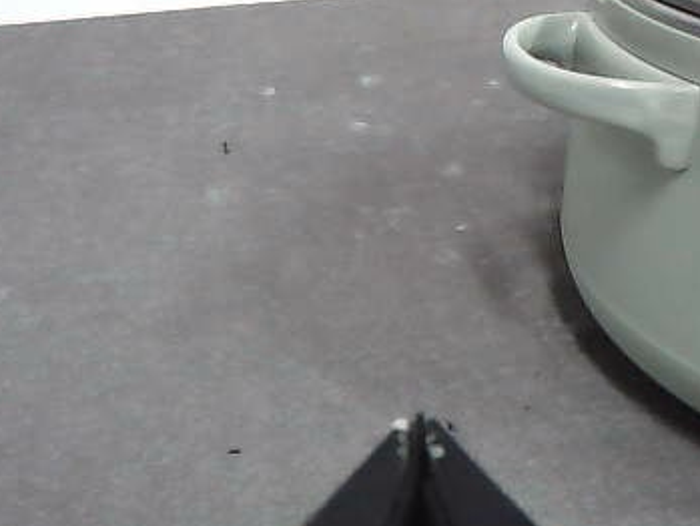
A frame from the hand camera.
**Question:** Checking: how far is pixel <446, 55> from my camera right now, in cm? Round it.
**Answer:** 62 cm

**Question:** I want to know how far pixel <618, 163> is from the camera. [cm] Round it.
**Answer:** 27 cm

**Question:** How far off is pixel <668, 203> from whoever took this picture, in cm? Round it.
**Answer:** 25 cm

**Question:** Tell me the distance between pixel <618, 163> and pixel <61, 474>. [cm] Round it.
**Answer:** 21 cm

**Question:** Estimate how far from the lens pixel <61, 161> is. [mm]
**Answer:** 516 mm

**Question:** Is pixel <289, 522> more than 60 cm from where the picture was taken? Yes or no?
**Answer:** no

